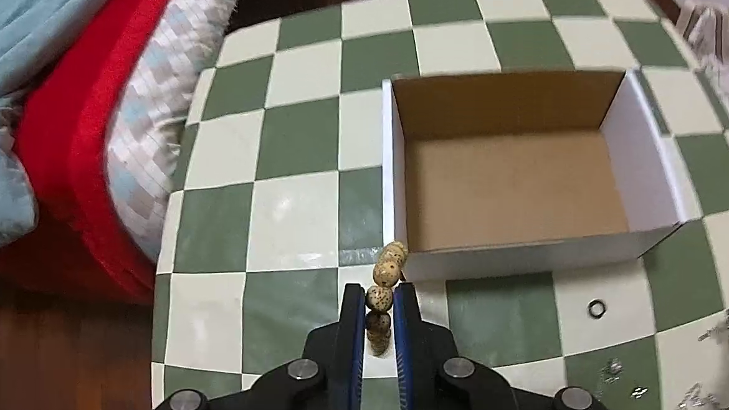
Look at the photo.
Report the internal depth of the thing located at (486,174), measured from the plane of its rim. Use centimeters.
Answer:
6.9
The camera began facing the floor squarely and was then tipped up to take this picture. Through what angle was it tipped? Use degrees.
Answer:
27
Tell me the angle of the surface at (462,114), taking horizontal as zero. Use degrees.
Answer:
87
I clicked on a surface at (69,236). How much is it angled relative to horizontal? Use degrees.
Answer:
75
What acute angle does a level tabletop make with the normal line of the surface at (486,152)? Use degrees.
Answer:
90
